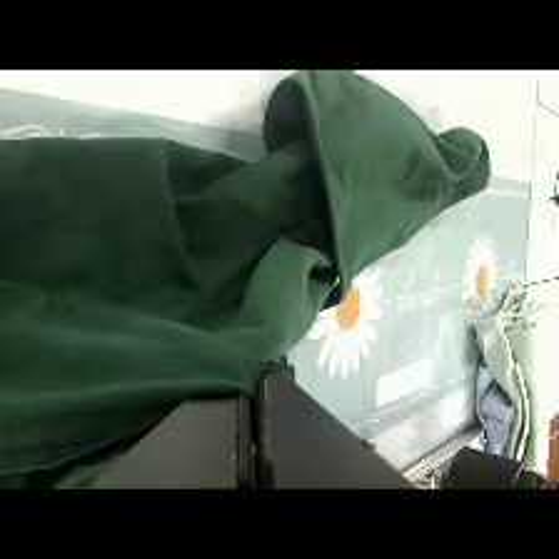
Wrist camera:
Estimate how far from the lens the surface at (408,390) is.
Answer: Looks like 62.1 cm.
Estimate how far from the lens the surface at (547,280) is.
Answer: Looks like 99.6 cm.
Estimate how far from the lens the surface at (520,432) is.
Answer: Looks like 76.3 cm.
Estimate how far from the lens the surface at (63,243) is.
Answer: Looks like 28.7 cm.
